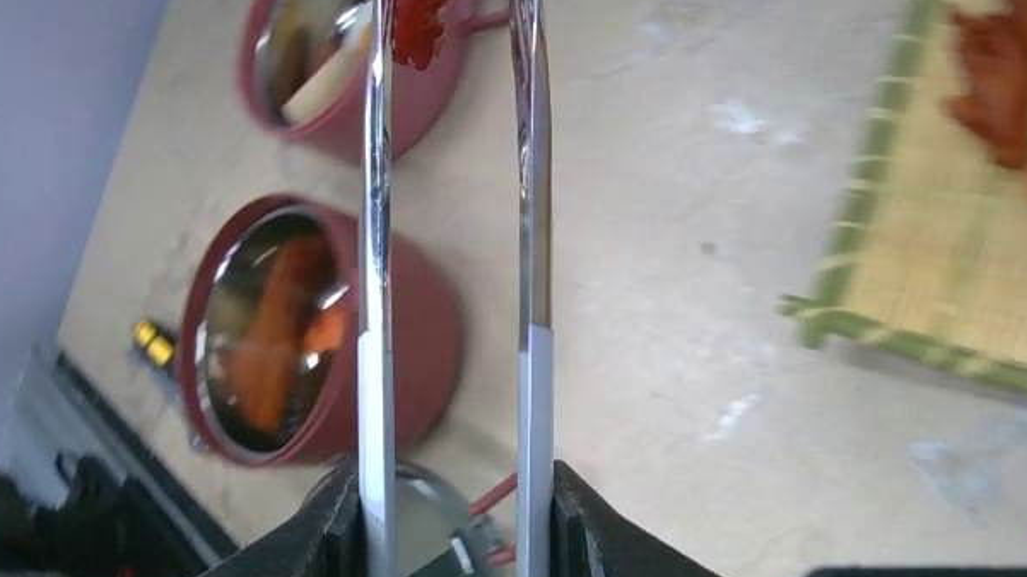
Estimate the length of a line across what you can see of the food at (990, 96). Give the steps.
Physical size ≈ 4.5 cm
Endpoints: (987, 144), (997, 16)
Size in pixels = sqrt((997 - 987)^2 + (144 - 16)^2) = 128 px
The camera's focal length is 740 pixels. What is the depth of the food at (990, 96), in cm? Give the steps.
Distance = focal length * physical size / size in pixels = 740 * 4.5 / 128 = 26.0 cm
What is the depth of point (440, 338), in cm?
39.4
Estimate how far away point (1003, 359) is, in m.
0.252
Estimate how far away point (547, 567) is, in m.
0.093
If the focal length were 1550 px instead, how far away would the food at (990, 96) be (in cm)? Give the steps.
Distance = focal length * physical size / size in pixels = 1550 * 4.5 / 128 = 54.5 cm
